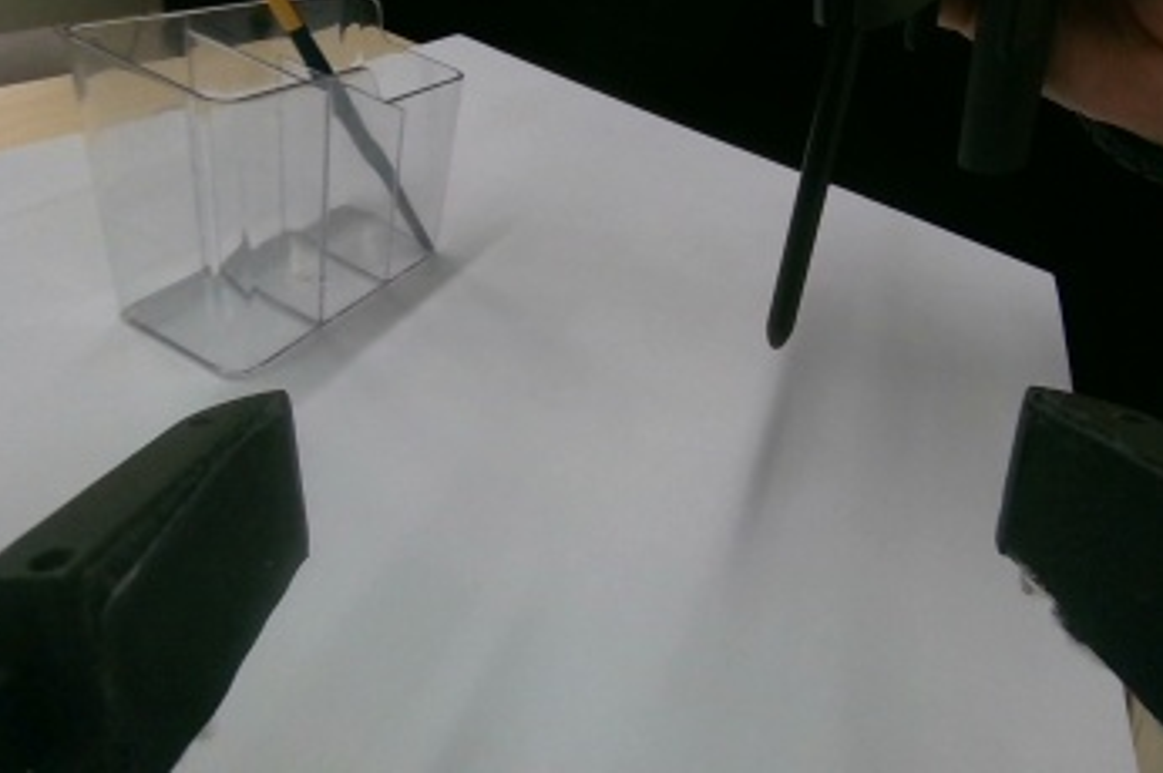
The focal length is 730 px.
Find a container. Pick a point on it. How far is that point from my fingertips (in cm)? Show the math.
Where the fingertips would meet: pixel (641, 418), depth ≈ 11.4 cm
Container: pixel (270, 183), depth ≈ 22.2 cm
Forward = object depth − fingertip depth = 22.2 − 11.4 = 10.8 cm
Right of the fingertips ≈ -10.4 cm
Down from the fingertips ≈ -6.4 cm
Total distance = √(forward² + right² + down²) = √(10.8² + (-10.4)² + (-6.4)²) = 16.3 cm
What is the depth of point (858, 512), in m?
0.28
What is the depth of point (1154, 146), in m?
0.27
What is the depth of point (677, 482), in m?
0.27
